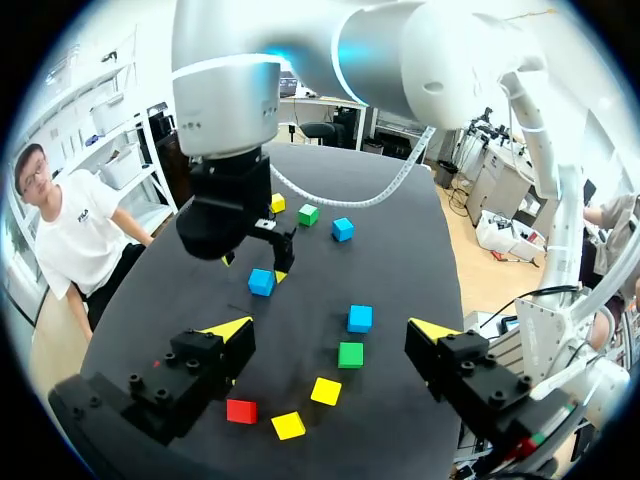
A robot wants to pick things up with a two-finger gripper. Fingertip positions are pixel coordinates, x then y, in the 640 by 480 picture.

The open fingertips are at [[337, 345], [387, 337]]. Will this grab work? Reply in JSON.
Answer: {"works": false, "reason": "slips"}

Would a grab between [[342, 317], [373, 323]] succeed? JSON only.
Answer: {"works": true}

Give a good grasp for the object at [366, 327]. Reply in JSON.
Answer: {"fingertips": [[340, 320], [375, 323]]}

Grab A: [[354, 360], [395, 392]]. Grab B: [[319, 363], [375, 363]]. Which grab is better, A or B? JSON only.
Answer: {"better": "B", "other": "finger_hits_object"}

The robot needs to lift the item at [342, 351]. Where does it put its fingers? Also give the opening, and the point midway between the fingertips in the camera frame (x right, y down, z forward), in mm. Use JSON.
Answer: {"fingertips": [[329, 357], [367, 357]], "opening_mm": 52, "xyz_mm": [26, 154, 255]}

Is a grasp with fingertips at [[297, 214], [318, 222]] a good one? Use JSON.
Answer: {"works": true}

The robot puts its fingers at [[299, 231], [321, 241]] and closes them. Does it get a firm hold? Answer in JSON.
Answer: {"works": false, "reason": "misses"}

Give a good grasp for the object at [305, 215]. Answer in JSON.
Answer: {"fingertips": [[294, 216], [321, 216]]}

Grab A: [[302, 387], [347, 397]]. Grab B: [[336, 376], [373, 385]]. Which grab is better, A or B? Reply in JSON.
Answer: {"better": "A", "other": "slips"}

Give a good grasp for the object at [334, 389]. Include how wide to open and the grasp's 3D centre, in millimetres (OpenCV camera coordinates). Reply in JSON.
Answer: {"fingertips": [[306, 386], [344, 397]], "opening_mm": 51, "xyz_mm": [-6, 188, 220]}

